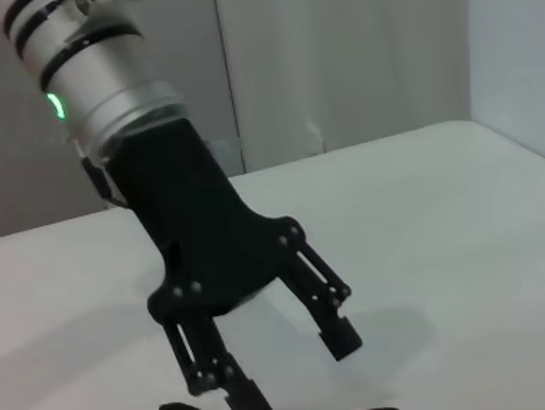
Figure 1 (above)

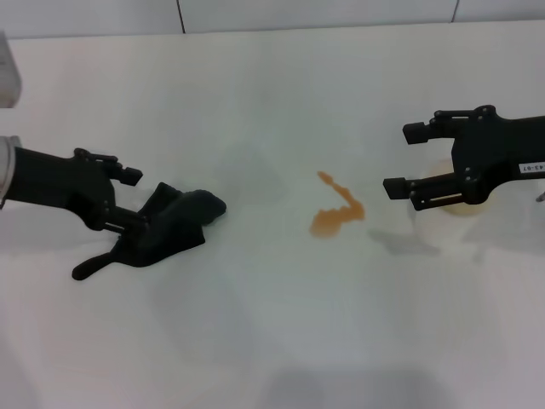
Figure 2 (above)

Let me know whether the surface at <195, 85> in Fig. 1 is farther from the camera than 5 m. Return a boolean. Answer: false
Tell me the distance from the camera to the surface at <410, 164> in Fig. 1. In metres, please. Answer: 0.772
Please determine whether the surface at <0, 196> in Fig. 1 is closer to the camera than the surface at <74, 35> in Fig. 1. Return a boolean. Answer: false
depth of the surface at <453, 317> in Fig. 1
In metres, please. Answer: 0.555
